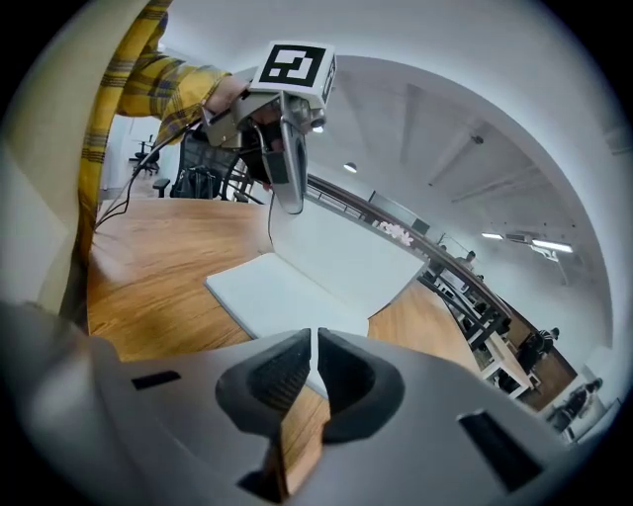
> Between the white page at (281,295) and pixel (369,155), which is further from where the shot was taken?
pixel (369,155)
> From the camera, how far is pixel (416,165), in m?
about 3.717 metres
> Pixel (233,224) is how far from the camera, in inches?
about 13.3 inches
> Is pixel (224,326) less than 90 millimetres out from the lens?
no
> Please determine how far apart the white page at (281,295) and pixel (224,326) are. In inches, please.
about 3.2 inches
